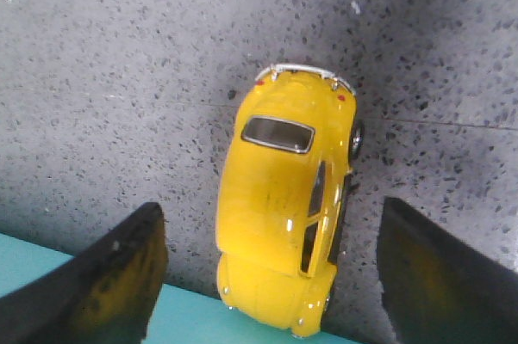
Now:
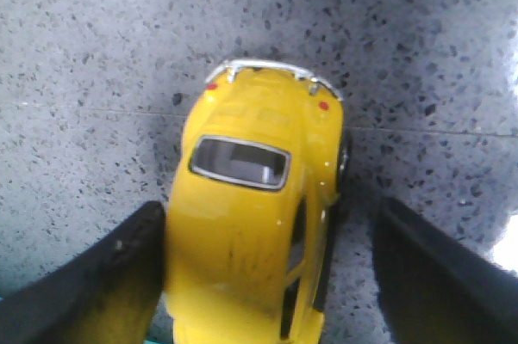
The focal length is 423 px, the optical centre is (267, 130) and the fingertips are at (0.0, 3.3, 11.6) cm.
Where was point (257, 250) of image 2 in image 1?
[287, 195]
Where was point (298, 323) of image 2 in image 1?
[315, 263]
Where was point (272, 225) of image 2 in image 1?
[299, 178]
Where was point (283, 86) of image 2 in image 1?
[313, 83]
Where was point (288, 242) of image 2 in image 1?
[310, 192]
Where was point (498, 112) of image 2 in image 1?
[474, 108]
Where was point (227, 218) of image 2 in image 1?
[267, 171]
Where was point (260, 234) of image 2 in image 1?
[290, 183]
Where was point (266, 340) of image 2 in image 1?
[290, 264]
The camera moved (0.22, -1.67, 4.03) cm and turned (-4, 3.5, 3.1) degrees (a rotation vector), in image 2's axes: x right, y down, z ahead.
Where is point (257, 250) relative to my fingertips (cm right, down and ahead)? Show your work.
Same point in image 1: (287, 195)
Lens distortion: small
Corrected for the turn = (287, 195) rotated by (4, -3.5, -3.1) degrees = (264, 165)
Shift in y = 165 - 250 = -85 px
Pixels from centre = 165 - 130 = 35 px
Depth = (focal length × move down - pixels from centre × move ahead) / shift = (423 × (-1.67) - 35 × 4.03) / (-85) = (-706.41 - 141.05) / (-85) = -847.46 / (-85) = 10.0 cm
Right of the camera = (x - centre x) × depth / focal length = (257 - 267) × 10.0 / 423 = -0.2 cm
Down from the camera = (y - centre y) × depth / focal length = (250 - 130) × 10.0 / 423 = 2.8 cm
From the fingertips = (right, down, depth) - fingertips = (-0.2, 2.8, 10.0) - (0.0, 3.3, 11.6) = (-0.2, -0.5, -1.6) cm
Is that point where the fingertips would close? maybe
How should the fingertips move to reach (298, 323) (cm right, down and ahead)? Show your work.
Same point in image 1: (315, 263)
Lens distortion: small
Corrected for the turn = (315, 263) rotated by (4, -3.5, -3.1) degrees = (294, 229)
Shift in y = 229 - 323 = -94 px
Pixels from centre = 229 - 130 = 99 px
Depth = (focal length × move down - pixels from centre × move ahead) / shift = (423 × (-1.67) - 99 × 4.03) / (-94) = (-706.41 - 398.97) / (-94) = -1105.38 / (-94) = 11.8 cm
Right of the camera = (x - centre x) × depth / focal length = (298 - 267) × 11.8 / 423 = 0.9 cm
Down from the camera = (y - centre y) × depth / focal length = (323 - 130) × 11.8 / 423 = 5.4 cm
From the fingertips = (right, down, depth) - fingertips = (0.9, 5.4, 11.8) - (0.0, 3.3, 11.6) = (0.9, 2.1, 0.2) cm
Is that point where the fingertips would close? no
